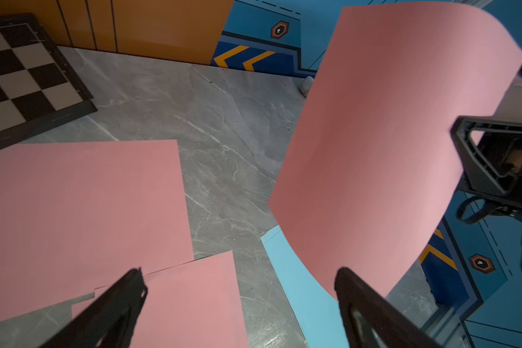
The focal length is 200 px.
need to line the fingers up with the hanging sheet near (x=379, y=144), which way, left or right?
From what I can see, right.

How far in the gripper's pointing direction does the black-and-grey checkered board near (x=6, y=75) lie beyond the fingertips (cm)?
The black-and-grey checkered board near (x=6, y=75): 23.7 cm.

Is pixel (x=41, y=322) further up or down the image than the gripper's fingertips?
In the image, pixel (x=41, y=322) appears further down.

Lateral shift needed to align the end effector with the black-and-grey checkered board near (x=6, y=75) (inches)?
12.7 in left.

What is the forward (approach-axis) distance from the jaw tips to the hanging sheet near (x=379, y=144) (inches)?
Estimated 4.8 in.

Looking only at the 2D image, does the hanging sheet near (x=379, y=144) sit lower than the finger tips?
No.

